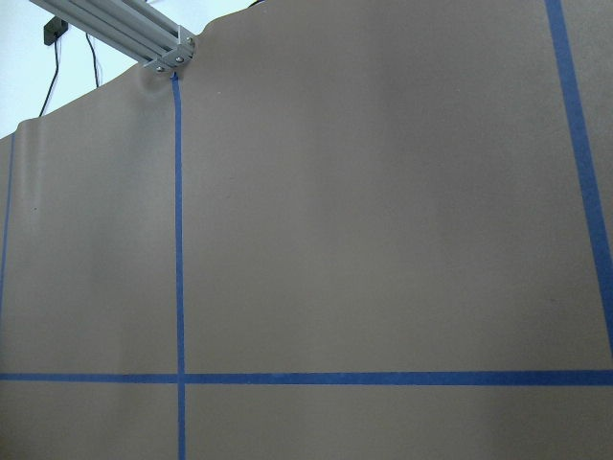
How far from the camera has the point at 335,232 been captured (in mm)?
402

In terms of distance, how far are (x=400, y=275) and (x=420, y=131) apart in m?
0.123

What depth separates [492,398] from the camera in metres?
0.317

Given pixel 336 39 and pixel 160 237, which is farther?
pixel 160 237

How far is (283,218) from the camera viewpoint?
434 mm

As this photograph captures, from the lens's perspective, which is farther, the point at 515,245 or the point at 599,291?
the point at 515,245

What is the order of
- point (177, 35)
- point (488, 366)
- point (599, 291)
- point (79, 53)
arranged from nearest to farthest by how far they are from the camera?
point (599, 291)
point (488, 366)
point (177, 35)
point (79, 53)

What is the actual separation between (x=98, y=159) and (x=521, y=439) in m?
0.585

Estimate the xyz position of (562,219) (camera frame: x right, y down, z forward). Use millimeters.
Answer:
(180, -6, 310)

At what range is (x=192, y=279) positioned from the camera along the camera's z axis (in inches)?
19.12

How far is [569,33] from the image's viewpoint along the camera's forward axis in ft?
1.067

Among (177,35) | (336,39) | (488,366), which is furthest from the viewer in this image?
(177,35)

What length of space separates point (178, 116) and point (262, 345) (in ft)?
0.966

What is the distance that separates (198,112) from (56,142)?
29.6 centimetres

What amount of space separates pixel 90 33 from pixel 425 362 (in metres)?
0.474

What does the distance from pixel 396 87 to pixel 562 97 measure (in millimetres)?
132

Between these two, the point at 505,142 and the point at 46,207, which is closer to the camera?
the point at 505,142

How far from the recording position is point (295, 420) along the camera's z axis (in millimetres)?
396

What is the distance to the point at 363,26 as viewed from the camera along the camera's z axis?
41.9cm

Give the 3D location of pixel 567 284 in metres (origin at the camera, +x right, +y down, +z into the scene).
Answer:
(0.179, 0.038, 0.304)

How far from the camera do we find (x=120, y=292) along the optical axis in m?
0.546

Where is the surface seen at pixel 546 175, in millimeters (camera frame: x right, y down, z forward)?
(174, -38, 320)

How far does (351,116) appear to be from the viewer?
0.411m
